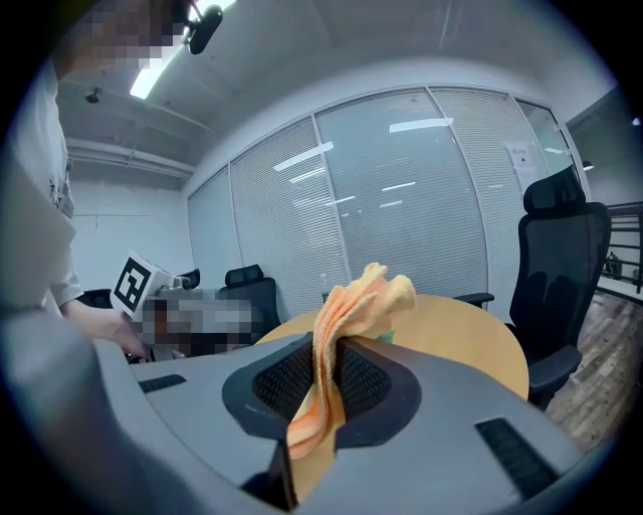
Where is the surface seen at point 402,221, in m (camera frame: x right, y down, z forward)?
(0.570, -0.251, 1.018)

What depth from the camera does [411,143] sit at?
36.62 inches

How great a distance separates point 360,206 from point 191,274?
1462 mm

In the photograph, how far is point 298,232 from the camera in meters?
1.274

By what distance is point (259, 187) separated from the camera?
137.7 centimetres

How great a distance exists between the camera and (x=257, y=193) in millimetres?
1389

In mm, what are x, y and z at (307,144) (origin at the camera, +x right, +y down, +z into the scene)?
(-142, -1011, 1189)

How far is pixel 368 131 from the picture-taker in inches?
40.22

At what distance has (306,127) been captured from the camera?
3.862 feet

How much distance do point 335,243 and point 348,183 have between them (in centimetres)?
48.7

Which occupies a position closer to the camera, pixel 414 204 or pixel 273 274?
pixel 414 204

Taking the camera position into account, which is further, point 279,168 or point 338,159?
point 279,168

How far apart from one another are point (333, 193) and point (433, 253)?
0.886m

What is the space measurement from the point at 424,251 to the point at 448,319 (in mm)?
621

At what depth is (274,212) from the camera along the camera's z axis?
1.339 metres

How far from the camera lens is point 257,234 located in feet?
4.650

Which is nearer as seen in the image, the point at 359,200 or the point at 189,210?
the point at 359,200
